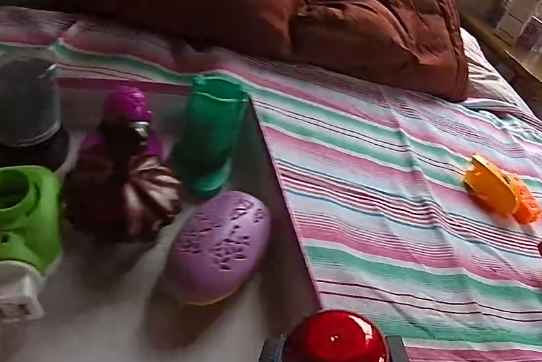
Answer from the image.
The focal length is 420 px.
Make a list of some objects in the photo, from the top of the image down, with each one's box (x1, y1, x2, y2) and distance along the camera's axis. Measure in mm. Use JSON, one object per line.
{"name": "teal plastic cup", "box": [170, 75, 248, 198], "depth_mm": 251}
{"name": "brown swirled object", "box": [63, 124, 181, 242], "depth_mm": 178}
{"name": "purple oval soap", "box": [164, 191, 271, 305], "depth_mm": 191}

